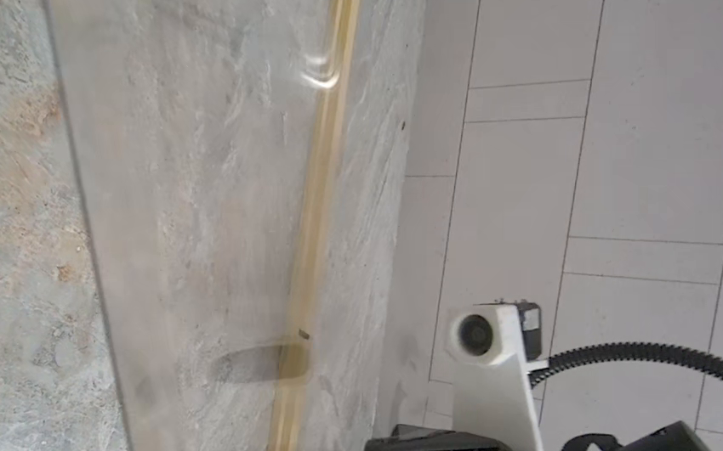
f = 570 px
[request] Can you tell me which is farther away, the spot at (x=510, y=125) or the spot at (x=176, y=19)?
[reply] the spot at (x=510, y=125)
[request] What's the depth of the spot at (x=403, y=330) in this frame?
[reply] approximately 0.78 m
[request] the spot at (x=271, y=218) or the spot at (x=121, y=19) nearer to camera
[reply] the spot at (x=121, y=19)
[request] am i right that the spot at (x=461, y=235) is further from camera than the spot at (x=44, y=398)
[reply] yes
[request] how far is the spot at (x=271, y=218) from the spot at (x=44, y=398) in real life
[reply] approximately 0.22 m
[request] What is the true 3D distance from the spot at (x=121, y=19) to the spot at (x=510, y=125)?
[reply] approximately 0.60 m
